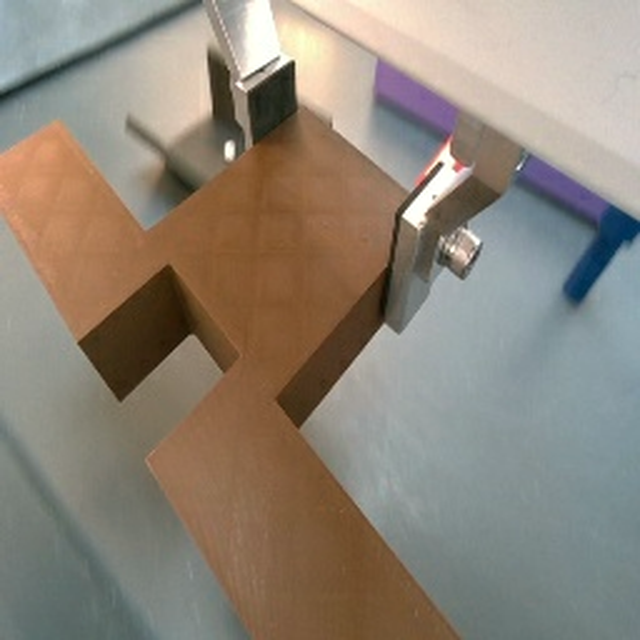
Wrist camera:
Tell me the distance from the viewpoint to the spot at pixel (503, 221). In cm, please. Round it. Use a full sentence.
Seen from the camera, the spot at pixel (503, 221) lies at a depth of 31 centimeters.

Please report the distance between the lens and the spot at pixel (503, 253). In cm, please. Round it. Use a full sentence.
The distance from the camera to the spot at pixel (503, 253) is 29 centimeters.

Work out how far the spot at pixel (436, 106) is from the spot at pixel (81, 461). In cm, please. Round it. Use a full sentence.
The distance separating the spot at pixel (436, 106) and the spot at pixel (81, 461) is roughly 33 centimeters.

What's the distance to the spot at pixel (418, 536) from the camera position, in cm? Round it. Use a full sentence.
Measured from the camera, the spot at pixel (418, 536) is 19 centimeters away.

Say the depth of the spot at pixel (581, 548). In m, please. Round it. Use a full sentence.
The camera sees the spot at pixel (581, 548) at a depth of 0.19 meters.

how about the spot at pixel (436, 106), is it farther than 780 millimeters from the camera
No

